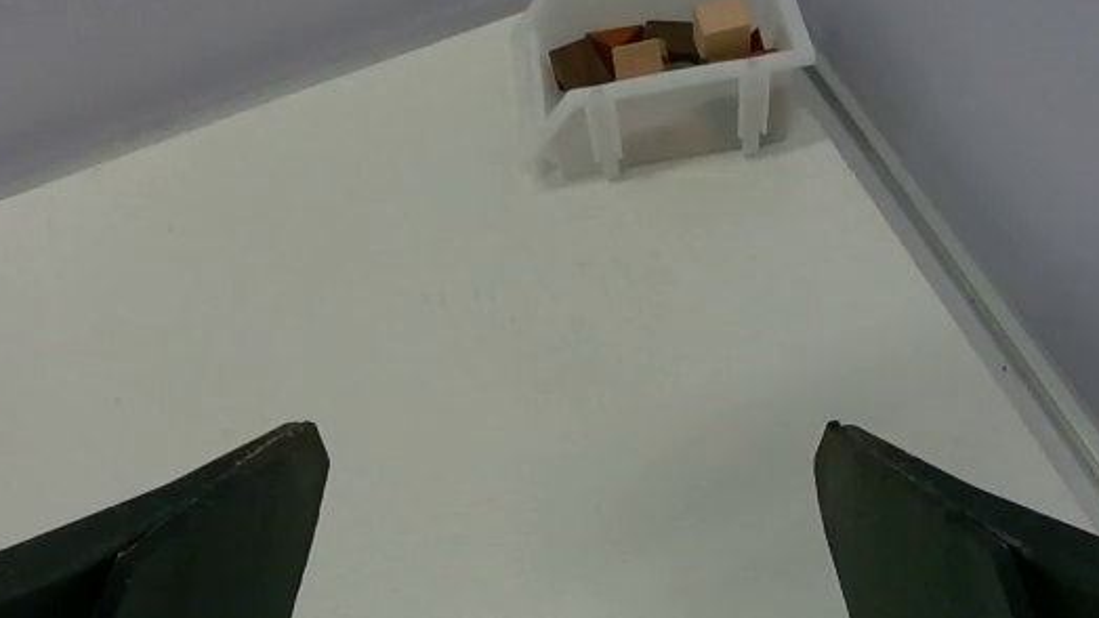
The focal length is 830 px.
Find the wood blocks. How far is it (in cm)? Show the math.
Location: (656, 43)
Endpoints: (551, 61), (752, 23)
Apparent span = sqrt((752 - 551)**2 + (61 - 23)**2) = 205 px
Real span ~ 13.3 cm
Distance = focal length * real span / apparent span = 830 * 13.3 / 205 = 53.8 cm
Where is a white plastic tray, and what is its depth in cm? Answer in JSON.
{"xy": [625, 120], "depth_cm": 49.9}
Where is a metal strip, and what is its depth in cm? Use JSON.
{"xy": [992, 331], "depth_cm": 46.5}
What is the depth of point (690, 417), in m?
0.448
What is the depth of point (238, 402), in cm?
49.8
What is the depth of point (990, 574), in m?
0.086
